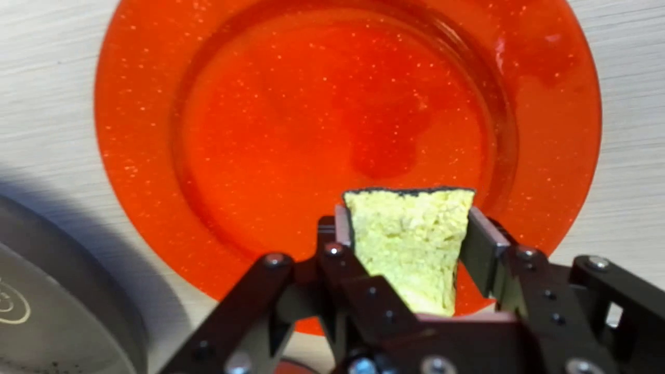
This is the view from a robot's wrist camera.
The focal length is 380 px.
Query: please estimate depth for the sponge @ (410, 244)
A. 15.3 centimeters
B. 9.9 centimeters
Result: A
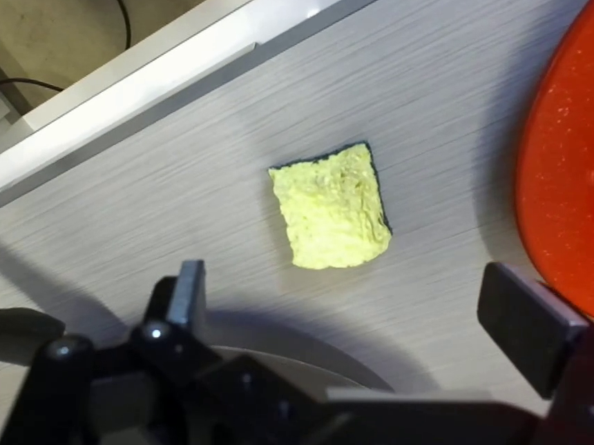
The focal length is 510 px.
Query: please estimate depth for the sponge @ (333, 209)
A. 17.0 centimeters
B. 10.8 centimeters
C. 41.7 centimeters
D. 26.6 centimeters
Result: D
